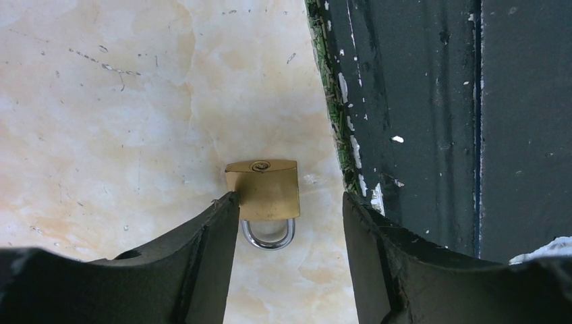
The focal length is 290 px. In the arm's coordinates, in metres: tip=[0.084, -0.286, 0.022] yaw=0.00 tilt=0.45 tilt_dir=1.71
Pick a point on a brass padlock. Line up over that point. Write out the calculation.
Brass padlock: pixel (263, 180)
Spot straight below the gripper: (291, 194)
Offset right in the picture ≈ -0.014 m
Offset up in the picture ≈ 0.008 m
Picture right, in the arm's axes = (cos(yaw), sin(yaw)) = (cos(0.00), sin(0.00)) = (1.000, 0.000)
Picture up, in the arm's axes = (-sin(yaw), cos(yaw)) = (0.000, 1.000)
Move = offset right * picture right + offset up * picture up = -0.014 * (1.000, 0.000) + 0.008 * (0.000, 1.000) = (-0.014, 0.008) m
Target = tip + move = (0.084, -0.286) + (-0.014, 0.008) = (0.070, -0.278) m
Length of the move = sqrt((-0.014)^2 + 0.008^2) = 0.016 m
Lined up before moving (within 0.02 m)? 0.016 < 0.02, so yes
